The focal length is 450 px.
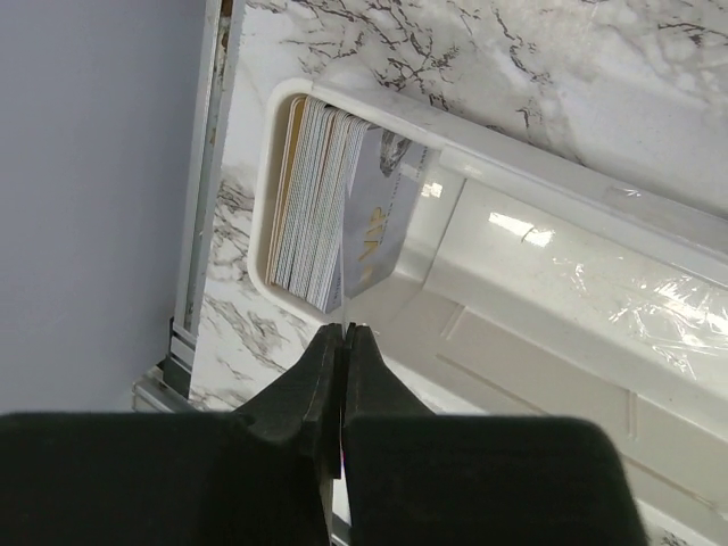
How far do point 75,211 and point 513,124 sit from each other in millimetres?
247

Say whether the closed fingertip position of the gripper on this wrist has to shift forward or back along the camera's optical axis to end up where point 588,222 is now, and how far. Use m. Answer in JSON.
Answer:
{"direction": "back", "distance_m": 0.019}

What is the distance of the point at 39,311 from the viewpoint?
28.0 centimetres

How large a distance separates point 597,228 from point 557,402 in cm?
9.2

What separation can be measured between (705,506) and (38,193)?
33.7 centimetres

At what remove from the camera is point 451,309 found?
220 mm

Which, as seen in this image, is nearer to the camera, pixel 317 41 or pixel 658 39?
pixel 658 39

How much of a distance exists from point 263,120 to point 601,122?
163 millimetres

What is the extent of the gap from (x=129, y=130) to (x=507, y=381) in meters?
0.25

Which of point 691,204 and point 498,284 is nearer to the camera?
point 691,204

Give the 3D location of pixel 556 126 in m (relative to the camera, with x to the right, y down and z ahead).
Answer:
(0.075, -0.060, 0.176)

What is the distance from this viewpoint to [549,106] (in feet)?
0.57

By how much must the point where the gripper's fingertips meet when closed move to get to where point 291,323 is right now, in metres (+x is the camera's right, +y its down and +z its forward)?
(-0.044, 0.011, 0.148)

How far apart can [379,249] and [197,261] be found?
7.40 inches

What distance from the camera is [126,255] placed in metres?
0.32

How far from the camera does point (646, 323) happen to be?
0.19m

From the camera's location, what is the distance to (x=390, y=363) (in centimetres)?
18.5

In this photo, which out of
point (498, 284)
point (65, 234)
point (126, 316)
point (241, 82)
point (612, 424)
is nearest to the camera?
point (612, 424)

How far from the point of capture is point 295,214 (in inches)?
6.90

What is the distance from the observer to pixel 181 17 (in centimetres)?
24.5

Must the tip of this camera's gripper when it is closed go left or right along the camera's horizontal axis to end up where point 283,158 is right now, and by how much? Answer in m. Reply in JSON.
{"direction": "left", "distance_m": 0.025}

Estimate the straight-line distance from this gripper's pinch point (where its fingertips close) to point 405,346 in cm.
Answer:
5.0

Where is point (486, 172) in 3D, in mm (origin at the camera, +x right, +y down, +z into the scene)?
(37, -34, 141)

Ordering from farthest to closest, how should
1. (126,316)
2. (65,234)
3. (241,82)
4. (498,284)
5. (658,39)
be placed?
(126,316) > (65,234) > (241,82) > (498,284) > (658,39)

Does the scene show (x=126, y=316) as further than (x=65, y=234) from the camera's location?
Yes

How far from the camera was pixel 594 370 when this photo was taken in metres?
0.21

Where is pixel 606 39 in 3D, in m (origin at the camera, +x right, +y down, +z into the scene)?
(0.085, -0.085, 0.157)
